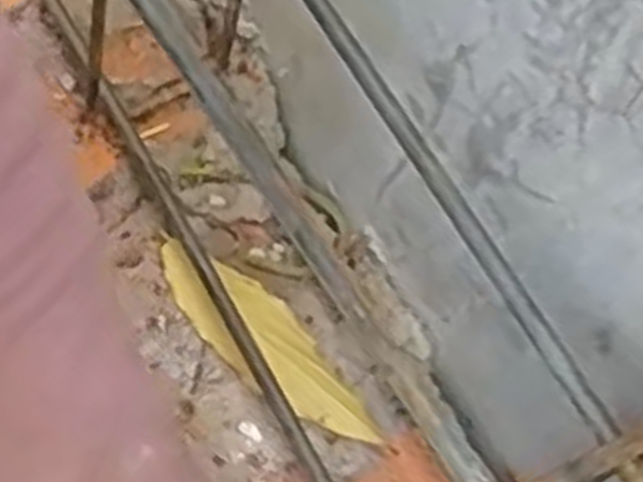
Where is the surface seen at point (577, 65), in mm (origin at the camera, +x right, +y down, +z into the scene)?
(67, -48, 325)

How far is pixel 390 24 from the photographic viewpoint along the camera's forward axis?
1.277 feet

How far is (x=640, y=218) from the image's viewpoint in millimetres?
327

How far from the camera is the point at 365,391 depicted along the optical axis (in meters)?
0.435

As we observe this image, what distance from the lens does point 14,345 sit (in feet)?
0.804

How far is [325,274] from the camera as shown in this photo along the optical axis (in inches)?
17.77

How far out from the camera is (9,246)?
244mm

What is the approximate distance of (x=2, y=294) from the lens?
9.59 inches

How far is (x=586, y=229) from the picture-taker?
347 mm

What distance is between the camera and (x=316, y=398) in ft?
1.373

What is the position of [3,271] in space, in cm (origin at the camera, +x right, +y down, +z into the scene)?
(-7.6, 0.7, 24.4)
